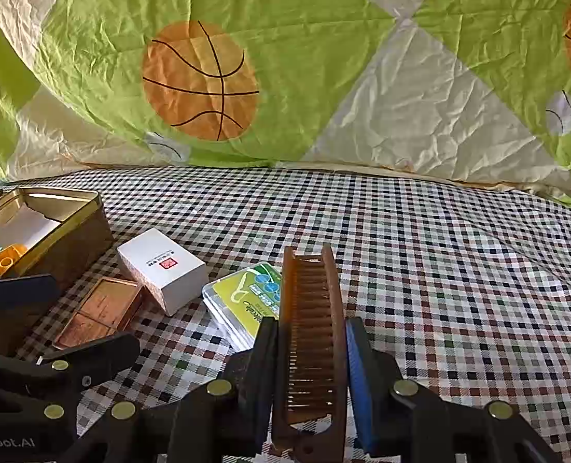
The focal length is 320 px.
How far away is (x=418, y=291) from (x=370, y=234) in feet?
0.272

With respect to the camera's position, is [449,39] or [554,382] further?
[449,39]

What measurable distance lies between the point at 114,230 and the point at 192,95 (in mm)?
183

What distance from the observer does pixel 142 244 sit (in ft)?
0.776

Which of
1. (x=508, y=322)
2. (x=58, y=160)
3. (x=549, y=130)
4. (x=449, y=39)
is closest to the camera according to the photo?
(x=508, y=322)

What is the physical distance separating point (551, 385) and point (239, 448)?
0.202 m

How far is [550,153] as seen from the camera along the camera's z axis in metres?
0.319

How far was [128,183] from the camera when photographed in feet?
1.330

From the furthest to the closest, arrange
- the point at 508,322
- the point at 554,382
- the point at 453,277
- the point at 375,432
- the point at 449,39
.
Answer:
the point at 449,39 > the point at 453,277 > the point at 508,322 > the point at 554,382 > the point at 375,432

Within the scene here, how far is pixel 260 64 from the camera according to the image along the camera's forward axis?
0.329m

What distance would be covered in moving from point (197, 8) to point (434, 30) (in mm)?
273

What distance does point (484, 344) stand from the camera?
0.173 metres

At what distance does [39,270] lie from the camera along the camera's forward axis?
0.194m

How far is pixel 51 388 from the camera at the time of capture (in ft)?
0.258

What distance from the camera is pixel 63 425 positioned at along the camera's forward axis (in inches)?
2.54

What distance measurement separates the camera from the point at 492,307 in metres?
0.201

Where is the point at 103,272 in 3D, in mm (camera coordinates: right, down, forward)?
(-161, 34, 247)

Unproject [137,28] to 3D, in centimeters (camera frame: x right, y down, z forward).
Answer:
(-18.9, -25.4, 30.7)

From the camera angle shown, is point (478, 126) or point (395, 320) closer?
point (395, 320)

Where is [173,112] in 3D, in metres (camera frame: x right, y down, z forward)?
(-0.143, -0.151, 0.367)

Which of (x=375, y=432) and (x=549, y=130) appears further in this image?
(x=549, y=130)

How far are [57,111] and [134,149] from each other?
0.167 metres

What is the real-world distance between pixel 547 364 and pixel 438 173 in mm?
280
